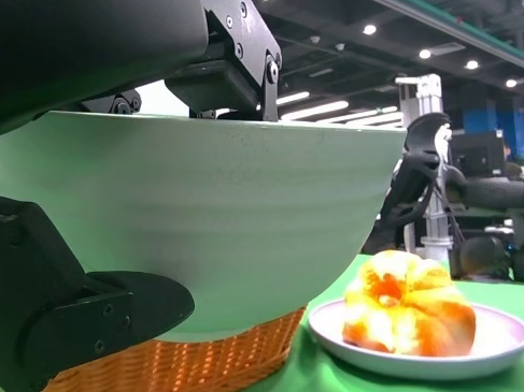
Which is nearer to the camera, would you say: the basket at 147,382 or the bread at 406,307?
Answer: The basket
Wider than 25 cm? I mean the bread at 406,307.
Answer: No
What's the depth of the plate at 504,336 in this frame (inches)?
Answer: 15.1 in
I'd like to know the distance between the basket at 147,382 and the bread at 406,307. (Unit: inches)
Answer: 8.8 in
